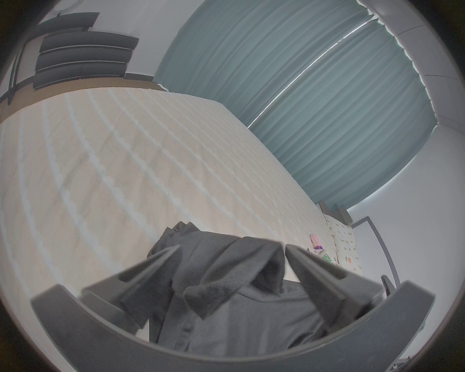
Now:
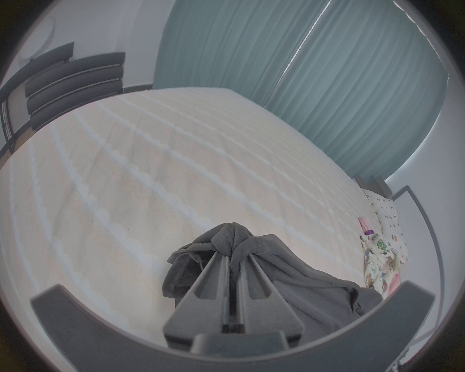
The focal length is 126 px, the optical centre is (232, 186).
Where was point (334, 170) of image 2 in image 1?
[295, 192]
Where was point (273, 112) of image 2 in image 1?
[255, 132]
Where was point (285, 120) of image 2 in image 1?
[264, 141]
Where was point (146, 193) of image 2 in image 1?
[142, 174]
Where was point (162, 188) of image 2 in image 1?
[153, 173]
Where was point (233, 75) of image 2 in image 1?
[228, 91]
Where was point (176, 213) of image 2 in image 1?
[159, 190]
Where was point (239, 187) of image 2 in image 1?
[205, 185]
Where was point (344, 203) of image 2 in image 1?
[296, 218]
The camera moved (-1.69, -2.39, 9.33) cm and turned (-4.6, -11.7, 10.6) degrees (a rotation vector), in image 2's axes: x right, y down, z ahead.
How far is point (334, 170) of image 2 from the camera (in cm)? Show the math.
Match in image 1: (295, 192)
Lens distortion: too large to triangulate
Depth ≈ 66.5 cm
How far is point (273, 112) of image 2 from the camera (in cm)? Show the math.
Match in image 1: (255, 132)
Lens distortion: too large to triangulate
Depth ≈ 115.4 cm
